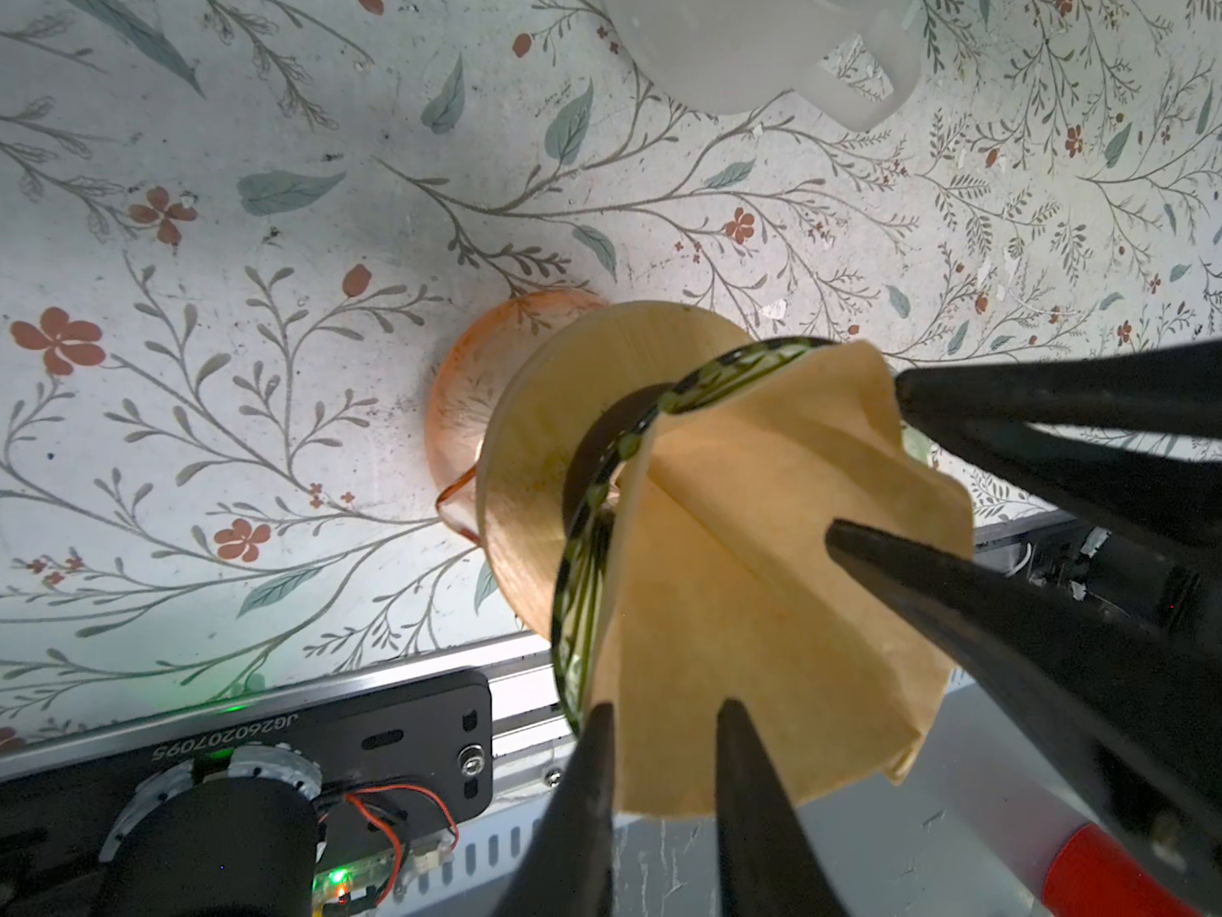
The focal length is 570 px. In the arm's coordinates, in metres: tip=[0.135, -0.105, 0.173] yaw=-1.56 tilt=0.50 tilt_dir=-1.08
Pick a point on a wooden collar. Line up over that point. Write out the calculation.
Wooden collar: pixel (528, 465)
Where the gripper would land: (482, 450)
Gap right in the image ≈ -0.005 m (as if seen from straight overhead; perspective puts the point's pixel right of the landing spot)
Gap up in the image ≈ 0.026 m (as if seen from straight overhead; perspective puts the point's pixel below the landing spot)
Image right, in the arm's axes = (cos(yaw), sin(yaw)) = (cos(-1.56), sin(-1.56)) = (0.011, -1.000)
Image up, in the arm's axes = (-sin(yaw), cos(yaw)) = (1.000, 0.011)
Move = gap right * image right + gap up * image up = -0.005 * (0.011, -1.000) + 0.026 * (1.000, 0.011) = (0.026, 0.005) m
Target = tip + move = (0.135, -0.105) + (0.026, 0.005) = (0.161, -0.100) m
Length of the move = sqrt(0.026^2 + 0.005^2) = 0.026 m
Lined up already (within 0.02 m)? 0.026 >= 0.02, so no
